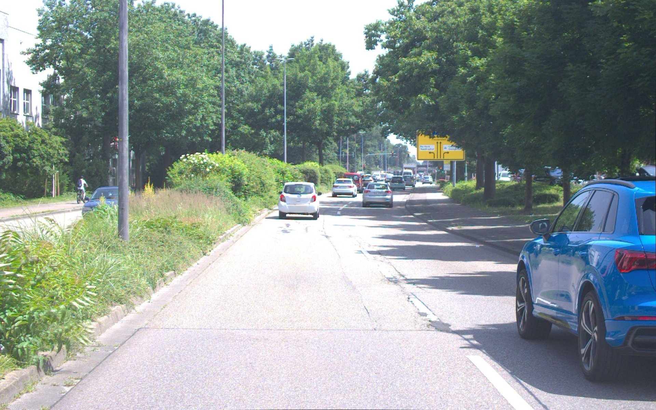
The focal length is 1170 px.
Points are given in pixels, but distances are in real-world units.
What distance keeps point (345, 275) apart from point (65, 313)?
11431 millimetres

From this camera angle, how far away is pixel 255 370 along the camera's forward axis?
9.73m

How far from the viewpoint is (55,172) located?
7016 centimetres

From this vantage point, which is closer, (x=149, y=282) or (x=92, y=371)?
(x=92, y=371)

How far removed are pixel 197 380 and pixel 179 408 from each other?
3.70 feet

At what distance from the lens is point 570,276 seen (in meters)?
10.2

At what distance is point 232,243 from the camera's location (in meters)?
29.2

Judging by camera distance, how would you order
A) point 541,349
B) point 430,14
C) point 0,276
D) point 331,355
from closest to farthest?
point 0,276 < point 331,355 < point 541,349 < point 430,14

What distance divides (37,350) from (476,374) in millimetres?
3524

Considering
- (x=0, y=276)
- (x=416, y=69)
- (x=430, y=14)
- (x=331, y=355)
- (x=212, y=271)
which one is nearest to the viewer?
(x=0, y=276)

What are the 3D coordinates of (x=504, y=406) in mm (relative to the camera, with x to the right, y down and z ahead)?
(1272, 1450, 8327)

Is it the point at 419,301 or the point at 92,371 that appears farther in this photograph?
the point at 419,301

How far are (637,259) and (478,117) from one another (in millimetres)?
37711

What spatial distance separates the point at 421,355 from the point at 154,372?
8.41ft

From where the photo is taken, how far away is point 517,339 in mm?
12208

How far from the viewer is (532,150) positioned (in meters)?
41.8

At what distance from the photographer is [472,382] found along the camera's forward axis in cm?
923

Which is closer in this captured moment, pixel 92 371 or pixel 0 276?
pixel 0 276

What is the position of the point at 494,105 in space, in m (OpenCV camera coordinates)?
(6.10, -3.43, 42.37)

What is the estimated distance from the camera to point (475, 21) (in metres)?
54.1

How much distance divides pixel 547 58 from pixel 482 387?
20208 millimetres

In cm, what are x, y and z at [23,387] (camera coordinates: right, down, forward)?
(-216, 132, 835)

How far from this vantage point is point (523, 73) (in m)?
28.6
